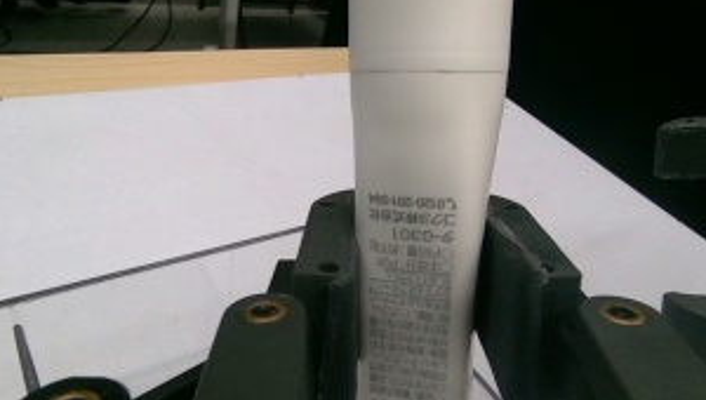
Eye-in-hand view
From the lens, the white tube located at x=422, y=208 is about 3in away.
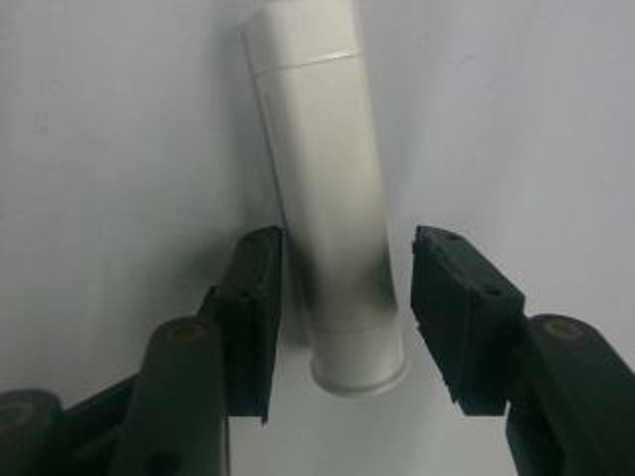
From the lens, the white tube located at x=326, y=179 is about 3in away.
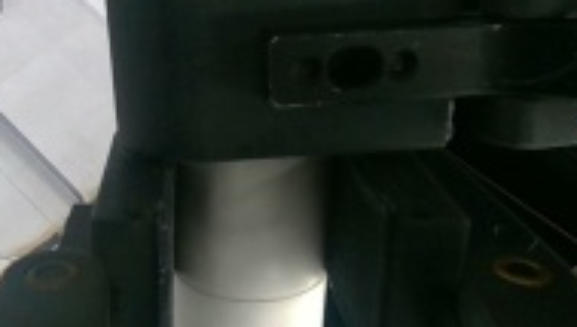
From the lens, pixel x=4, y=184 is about 6in away.
